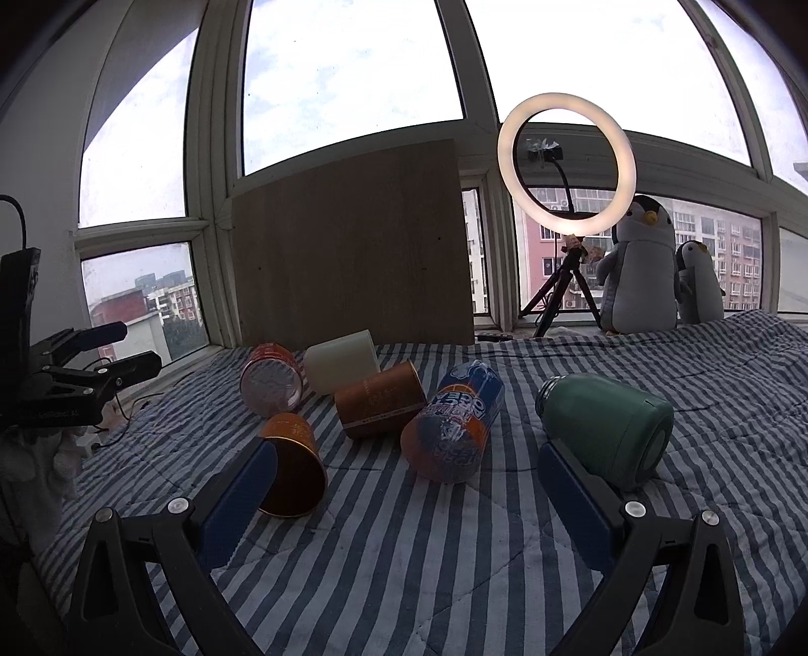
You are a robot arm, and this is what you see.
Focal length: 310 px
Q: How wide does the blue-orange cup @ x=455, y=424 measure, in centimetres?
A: 5.6 centimetres
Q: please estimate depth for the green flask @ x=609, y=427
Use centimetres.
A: 18.2 centimetres
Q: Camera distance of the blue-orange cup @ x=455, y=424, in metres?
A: 0.216 metres
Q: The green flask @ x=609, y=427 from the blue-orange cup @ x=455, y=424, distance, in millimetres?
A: 114 millimetres
